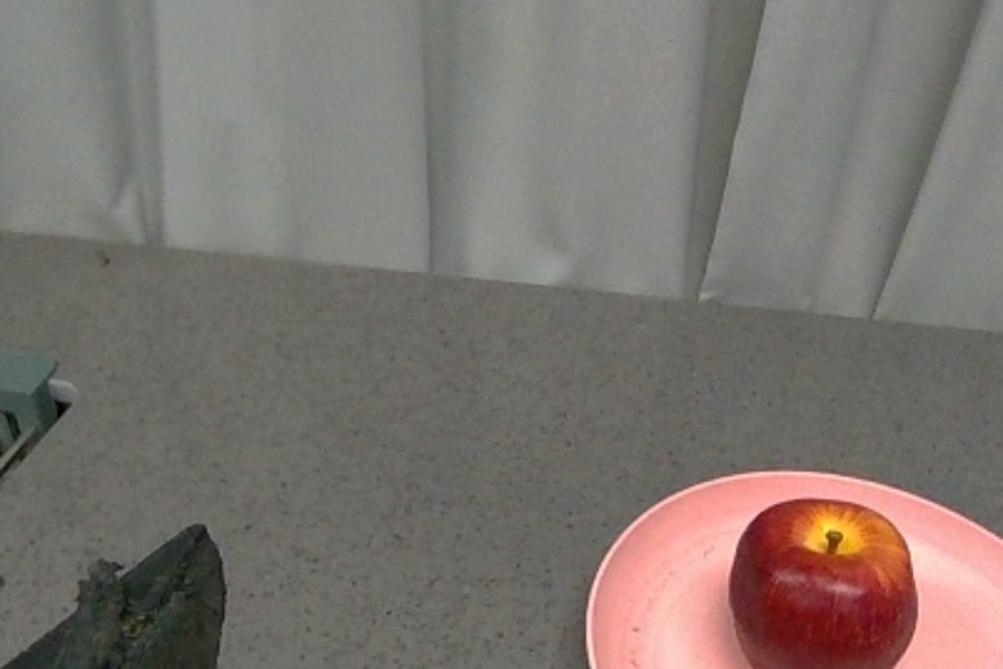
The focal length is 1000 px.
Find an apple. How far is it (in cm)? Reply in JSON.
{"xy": [822, 572], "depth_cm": 39.6}
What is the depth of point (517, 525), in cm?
52.6
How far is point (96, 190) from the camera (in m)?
0.772
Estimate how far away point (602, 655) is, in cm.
42.5
